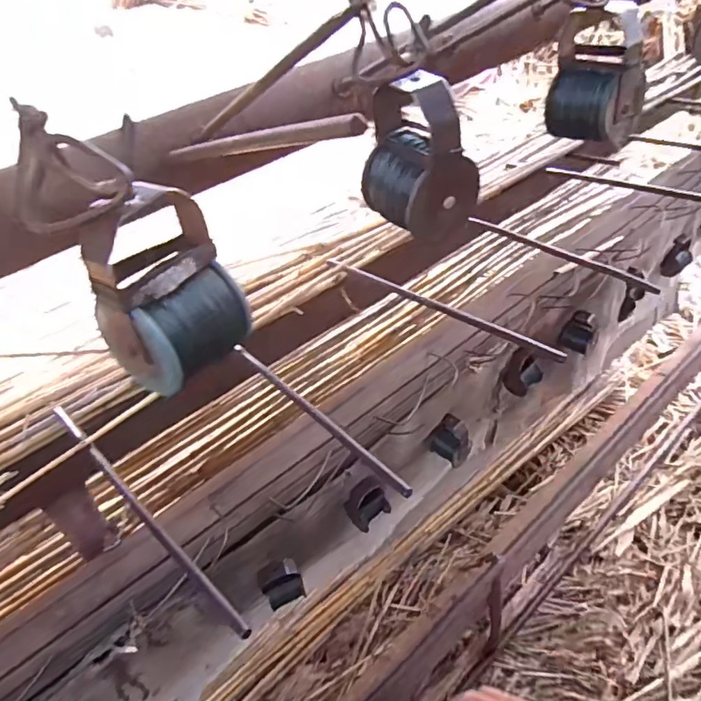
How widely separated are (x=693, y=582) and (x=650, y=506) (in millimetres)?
194

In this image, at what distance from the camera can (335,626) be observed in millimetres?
1075

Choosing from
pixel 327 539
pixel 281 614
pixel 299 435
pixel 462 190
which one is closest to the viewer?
pixel 462 190

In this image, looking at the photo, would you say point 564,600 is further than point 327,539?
Yes

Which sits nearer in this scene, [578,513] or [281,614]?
[281,614]

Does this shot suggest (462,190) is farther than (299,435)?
No

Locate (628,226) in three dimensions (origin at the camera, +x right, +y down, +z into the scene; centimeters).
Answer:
(43.7, -19.5, 83.5)

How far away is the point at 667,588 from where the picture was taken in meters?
1.040

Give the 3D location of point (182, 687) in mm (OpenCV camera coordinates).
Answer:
(-211, 423, 667)

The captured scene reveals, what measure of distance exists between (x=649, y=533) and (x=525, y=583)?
12.61 inches

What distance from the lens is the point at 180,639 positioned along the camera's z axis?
23.34 inches

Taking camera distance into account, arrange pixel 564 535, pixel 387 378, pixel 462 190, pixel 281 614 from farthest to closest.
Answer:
1. pixel 564 535
2. pixel 281 614
3. pixel 387 378
4. pixel 462 190

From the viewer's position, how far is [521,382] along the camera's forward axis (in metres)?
0.797

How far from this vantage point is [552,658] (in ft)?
3.336

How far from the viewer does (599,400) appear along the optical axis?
4.871 feet

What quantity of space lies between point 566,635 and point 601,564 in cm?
19.1

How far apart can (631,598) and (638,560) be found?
10.7cm

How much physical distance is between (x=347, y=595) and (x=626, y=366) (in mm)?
1085

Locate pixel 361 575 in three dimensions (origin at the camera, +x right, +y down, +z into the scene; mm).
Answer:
(22, 468, 1108)

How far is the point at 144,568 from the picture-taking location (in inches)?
19.71

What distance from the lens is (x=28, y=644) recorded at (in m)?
0.454

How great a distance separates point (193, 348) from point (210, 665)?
0.661m

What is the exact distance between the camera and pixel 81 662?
1.548 ft
